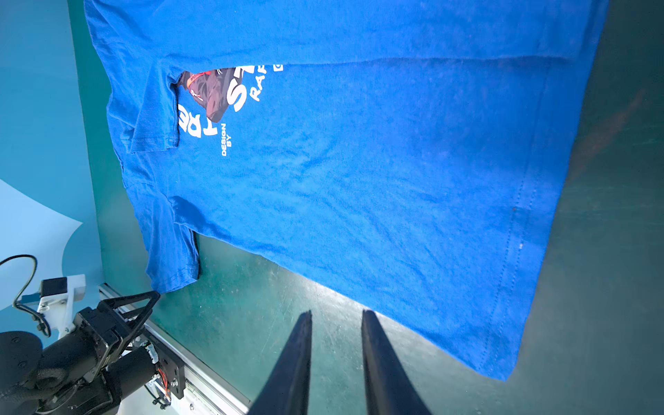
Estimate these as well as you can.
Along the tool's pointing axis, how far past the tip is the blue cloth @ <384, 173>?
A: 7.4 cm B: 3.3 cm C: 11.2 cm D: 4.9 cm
C
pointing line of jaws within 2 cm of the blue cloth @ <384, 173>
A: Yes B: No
B
